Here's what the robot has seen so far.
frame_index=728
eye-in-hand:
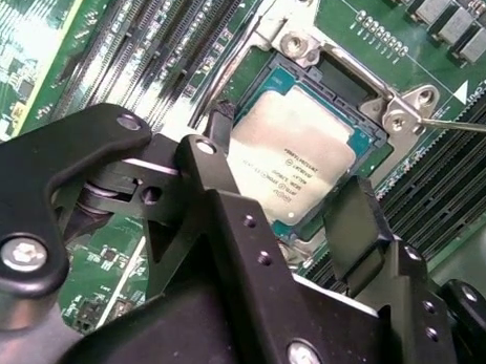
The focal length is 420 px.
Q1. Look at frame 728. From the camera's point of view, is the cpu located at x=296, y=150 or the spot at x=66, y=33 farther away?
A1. the cpu located at x=296, y=150

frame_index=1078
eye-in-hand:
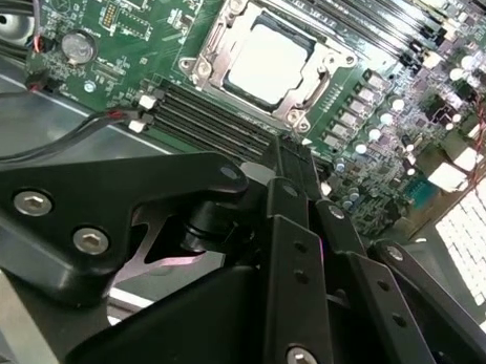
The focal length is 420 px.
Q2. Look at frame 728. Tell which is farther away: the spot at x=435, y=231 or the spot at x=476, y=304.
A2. the spot at x=435, y=231

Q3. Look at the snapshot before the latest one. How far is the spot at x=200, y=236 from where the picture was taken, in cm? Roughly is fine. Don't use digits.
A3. nine centimetres

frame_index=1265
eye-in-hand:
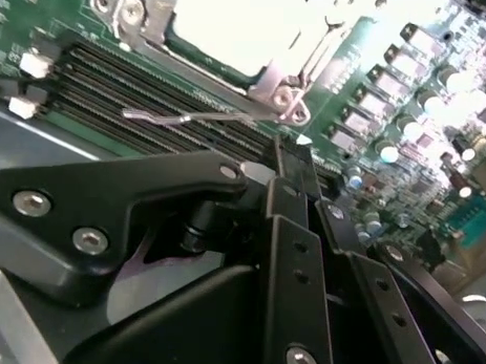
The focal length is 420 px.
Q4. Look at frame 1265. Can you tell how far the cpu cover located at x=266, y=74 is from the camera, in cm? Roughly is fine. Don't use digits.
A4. seventeen centimetres

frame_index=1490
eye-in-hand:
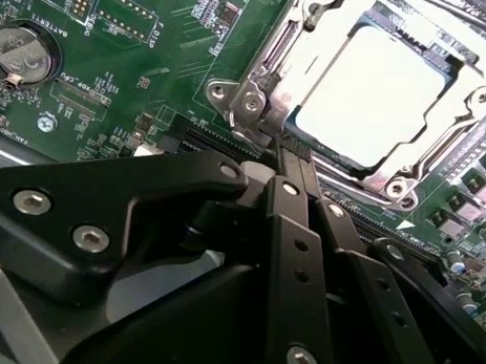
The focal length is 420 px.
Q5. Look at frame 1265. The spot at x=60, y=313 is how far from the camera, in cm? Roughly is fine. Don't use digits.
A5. seven centimetres

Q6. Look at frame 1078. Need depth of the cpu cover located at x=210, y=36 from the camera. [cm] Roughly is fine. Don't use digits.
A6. twenty-six centimetres

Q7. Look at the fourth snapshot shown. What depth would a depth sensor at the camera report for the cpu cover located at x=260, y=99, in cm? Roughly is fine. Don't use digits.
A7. fifteen centimetres

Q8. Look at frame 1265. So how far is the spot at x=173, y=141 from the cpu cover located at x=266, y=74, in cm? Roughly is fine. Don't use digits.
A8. five centimetres

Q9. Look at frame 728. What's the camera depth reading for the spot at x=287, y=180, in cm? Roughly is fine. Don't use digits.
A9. fifteen centimetres

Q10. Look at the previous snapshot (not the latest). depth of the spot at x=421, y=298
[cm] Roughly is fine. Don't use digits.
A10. eleven centimetres

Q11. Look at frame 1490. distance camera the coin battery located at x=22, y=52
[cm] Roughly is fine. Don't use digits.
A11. fifteen centimetres

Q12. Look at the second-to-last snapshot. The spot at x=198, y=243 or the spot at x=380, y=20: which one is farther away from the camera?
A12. the spot at x=380, y=20

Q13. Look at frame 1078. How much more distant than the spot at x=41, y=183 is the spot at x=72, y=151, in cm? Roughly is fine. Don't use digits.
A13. eighteen centimetres

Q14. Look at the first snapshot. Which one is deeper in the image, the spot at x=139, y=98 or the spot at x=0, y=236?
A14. the spot at x=139, y=98

